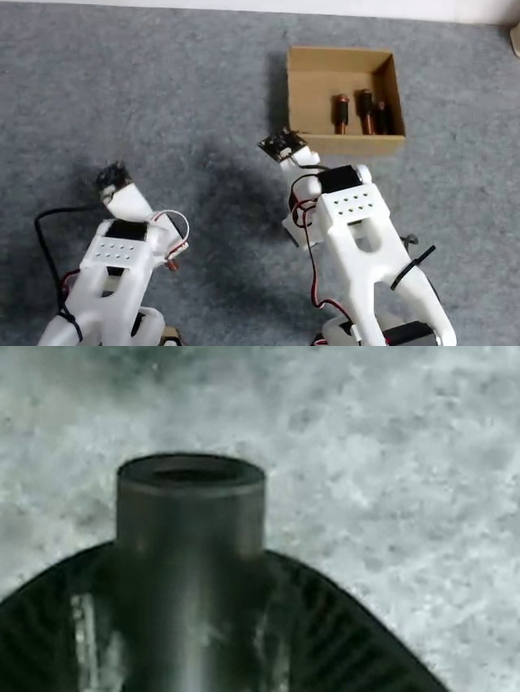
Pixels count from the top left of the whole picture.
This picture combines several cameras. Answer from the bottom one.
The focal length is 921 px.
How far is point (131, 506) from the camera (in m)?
0.111
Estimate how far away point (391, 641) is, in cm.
10.5
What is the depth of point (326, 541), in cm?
16.4
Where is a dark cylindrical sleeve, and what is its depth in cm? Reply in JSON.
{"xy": [188, 594], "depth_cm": 10.8}
